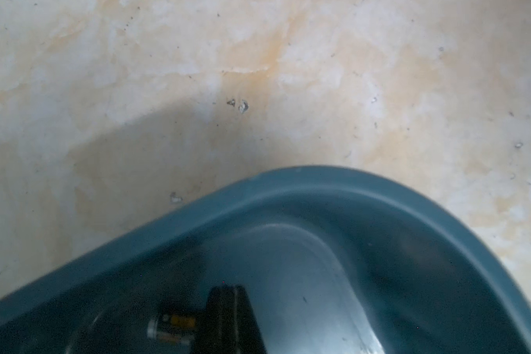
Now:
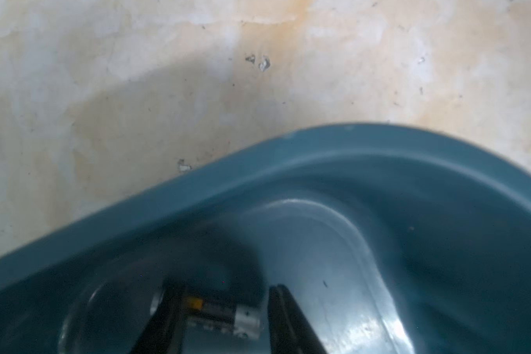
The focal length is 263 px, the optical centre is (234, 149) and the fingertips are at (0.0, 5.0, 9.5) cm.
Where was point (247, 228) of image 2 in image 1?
[232, 252]
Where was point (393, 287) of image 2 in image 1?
[363, 299]
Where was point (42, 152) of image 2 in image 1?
[46, 191]
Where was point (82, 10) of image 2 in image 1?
[83, 65]
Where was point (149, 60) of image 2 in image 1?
[143, 105]
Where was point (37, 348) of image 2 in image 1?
out of view
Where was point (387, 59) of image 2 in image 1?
[346, 100]
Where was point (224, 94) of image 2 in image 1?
[209, 134]
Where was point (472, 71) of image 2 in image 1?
[415, 108]
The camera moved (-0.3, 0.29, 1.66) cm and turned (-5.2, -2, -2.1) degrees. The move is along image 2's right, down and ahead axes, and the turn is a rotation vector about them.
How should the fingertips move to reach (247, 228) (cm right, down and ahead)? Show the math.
Same point in image 1: (232, 252)
Lens distortion: small
Without the rotation = (232, 252) rotated by (5.2, 2, 2.1) degrees = (238, 225)
Shift in x = 238 - 247 = -9 px, too small to triangulate
Estimated depth ≈ 10.7 cm
Right of the camera ≈ 0.5 cm
Down from the camera ≈ 3.0 cm
Offset = (right, down, depth) - fingertips = (0.5, 3.0, 10.7) - (0.0, 5.0, 9.5) = (0.5, -2.0, 1.2) cm
Between the fingers? no
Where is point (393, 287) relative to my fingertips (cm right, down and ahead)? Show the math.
Same point in image 1: (363, 299)
Lens distortion: small
Without the rotation = (363, 299) rotated by (5.2, 2, 2.1) degrees = (363, 276)
Shift in x = 363 - 393 = -30 px
Pixels from centre = 363 - 234 = 129 px
Depth = (focal length × move right - pixels from centre × move ahead) / shift = (263 × (-0.3) - 129 × 1.66) / (-30) = (-78.9 - 214.14) / (-30) = -293.04 / (-30) = 9.8 cm
Right of the camera ≈ 5.9 cm
Down from the camera ≈ 4.8 cm
Offset = (right, down, depth) - fingertips = (5.9, 4.8, 9.8) - (0.0, 5.0, 9.5) = (5.9, -0.2, 0.3) cm
Between the fingers? no
